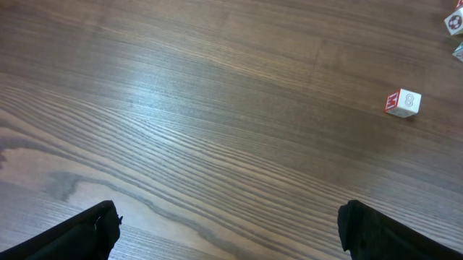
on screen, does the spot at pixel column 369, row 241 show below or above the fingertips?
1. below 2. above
1

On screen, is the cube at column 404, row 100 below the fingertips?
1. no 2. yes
1

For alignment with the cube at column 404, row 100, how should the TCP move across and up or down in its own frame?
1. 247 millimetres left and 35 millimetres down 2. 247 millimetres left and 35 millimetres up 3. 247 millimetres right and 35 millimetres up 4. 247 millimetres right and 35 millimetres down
4

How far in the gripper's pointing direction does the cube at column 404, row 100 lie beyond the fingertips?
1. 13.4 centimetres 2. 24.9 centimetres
2

